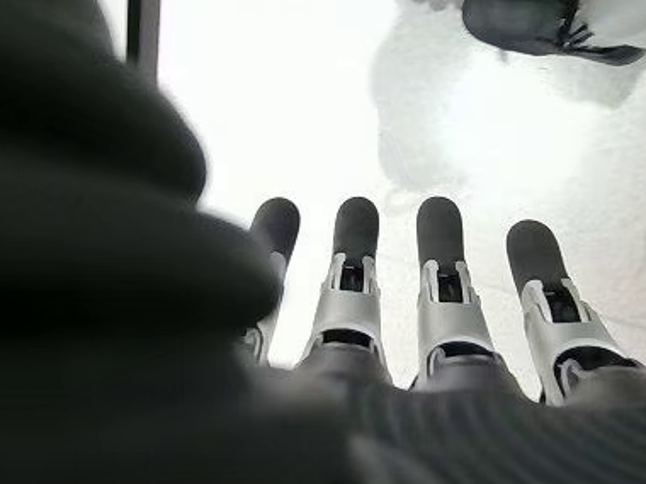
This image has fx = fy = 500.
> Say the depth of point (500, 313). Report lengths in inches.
20
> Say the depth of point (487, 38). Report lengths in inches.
17
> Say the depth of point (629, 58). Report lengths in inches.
16
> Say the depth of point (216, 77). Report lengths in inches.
19
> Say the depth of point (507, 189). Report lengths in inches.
18
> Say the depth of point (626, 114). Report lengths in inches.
17
